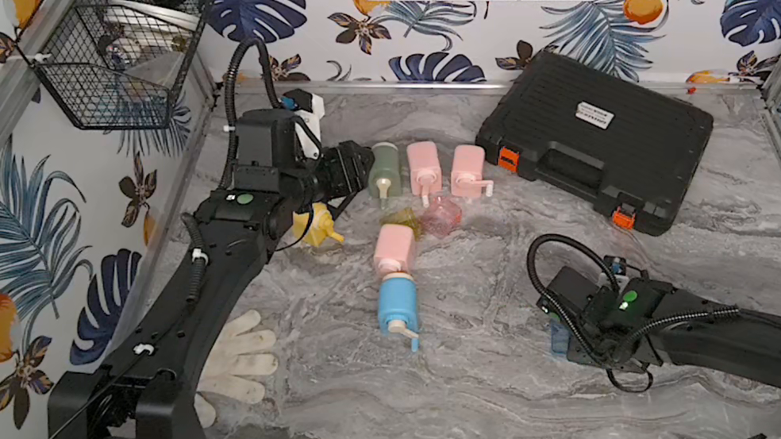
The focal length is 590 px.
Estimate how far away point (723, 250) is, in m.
1.005
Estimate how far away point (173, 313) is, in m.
0.480
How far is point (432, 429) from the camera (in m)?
0.828
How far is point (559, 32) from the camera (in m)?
1.184
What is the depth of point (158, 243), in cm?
105.9
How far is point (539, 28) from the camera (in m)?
1.171
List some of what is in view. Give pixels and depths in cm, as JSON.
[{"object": "black plastic tool case", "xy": [652, 151], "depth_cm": 104.9}]
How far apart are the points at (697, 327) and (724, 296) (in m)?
0.441
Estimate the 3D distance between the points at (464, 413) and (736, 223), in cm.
57.5
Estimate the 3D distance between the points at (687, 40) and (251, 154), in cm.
91.3
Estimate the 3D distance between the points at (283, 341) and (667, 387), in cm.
57.6
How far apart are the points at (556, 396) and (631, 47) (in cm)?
70.6
